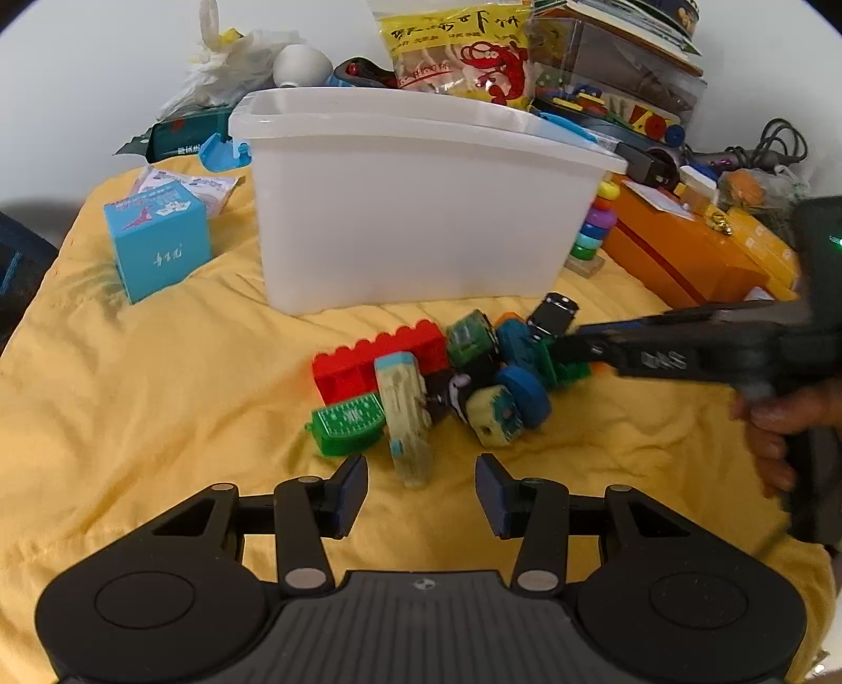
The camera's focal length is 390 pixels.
Find the distance between the light blue box seen at (157,244) and the camera. In cm, please. Leave out the unit.

24.2

Range to the translucent white bin? In cm, please. Leave out the unit.

23.1

Along the viewing direction, how far away is the yellow cloth? In cm, please. Leave out the unit.

18.0

What depth does the camera see the pale tilted toy vehicle at? In cm, please. Leave out the unit.

18.9

width of the pale tilted toy vehicle? In cm, please. Leave out the unit.

2.3

Looking at this photo, what's the depth of the yellow snack bag? In cm, please. Leave out the unit.

45.4

Give me the range from the camera to the orange box seen at (694,252). In cm, please. Leave out the unit.

31.8

